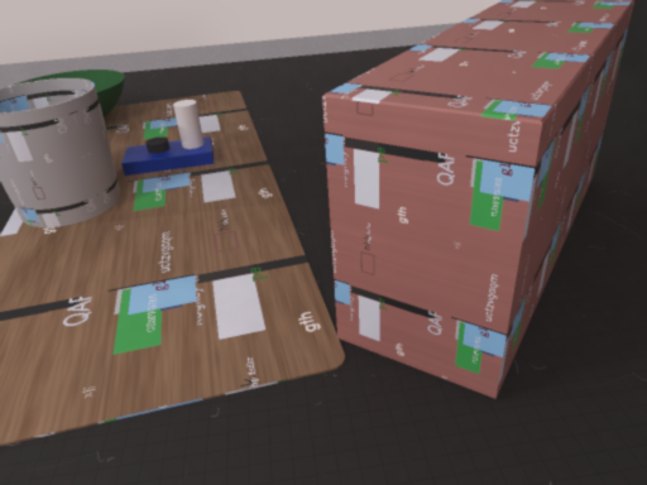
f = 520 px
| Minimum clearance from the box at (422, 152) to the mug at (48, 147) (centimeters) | 22cm |
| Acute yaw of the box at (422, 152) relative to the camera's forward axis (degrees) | 35 degrees |
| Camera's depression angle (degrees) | 32 degrees |
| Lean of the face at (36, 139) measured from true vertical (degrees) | 2 degrees |
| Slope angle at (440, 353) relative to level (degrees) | 90 degrees |
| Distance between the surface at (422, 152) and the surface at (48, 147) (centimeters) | 27cm |
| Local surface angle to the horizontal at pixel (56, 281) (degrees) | 0 degrees |
